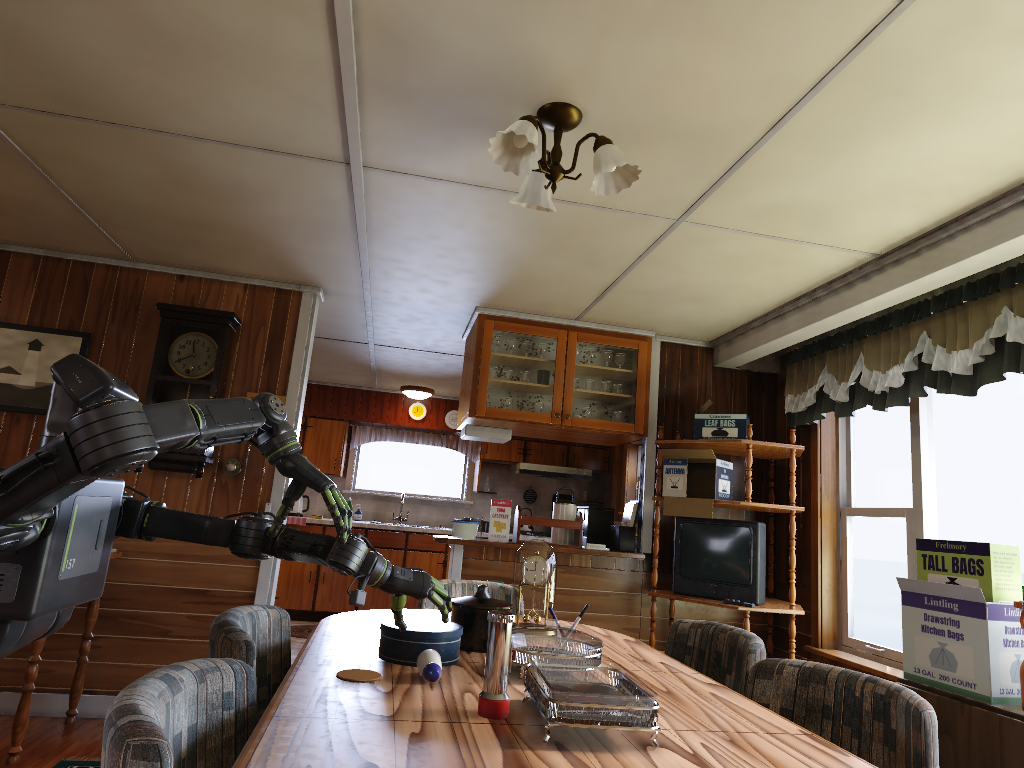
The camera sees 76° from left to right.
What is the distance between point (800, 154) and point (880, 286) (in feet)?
3.14

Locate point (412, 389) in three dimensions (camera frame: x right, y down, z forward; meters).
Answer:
(-0.951, 0.053, 6.314)

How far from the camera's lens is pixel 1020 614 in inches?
70.03

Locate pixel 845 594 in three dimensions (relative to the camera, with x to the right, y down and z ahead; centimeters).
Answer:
(171.1, 108.0, 338.9)

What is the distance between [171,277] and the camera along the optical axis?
351.1 centimetres

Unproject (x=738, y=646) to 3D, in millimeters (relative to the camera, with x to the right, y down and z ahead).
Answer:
(662, 768, 1931)

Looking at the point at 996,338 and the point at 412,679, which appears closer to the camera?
the point at 412,679

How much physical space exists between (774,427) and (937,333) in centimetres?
137.4

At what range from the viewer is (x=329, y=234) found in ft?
9.52

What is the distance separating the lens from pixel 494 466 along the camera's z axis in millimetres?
7058

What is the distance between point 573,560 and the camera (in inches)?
143.39

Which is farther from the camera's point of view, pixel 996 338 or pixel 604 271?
pixel 604 271

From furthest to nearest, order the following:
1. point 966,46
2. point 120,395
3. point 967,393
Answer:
point 967,393 > point 966,46 > point 120,395

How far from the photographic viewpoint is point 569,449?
6924mm

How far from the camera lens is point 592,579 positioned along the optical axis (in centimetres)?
364.3

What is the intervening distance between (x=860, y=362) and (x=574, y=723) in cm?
273.7

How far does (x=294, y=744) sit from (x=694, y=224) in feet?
7.09

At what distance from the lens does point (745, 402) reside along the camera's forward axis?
13.148ft

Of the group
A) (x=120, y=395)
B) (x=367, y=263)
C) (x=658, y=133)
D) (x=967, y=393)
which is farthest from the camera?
(x=367, y=263)

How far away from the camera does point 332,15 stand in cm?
158.9

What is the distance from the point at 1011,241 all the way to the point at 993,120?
53.2 cm

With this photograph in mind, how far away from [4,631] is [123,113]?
1674mm
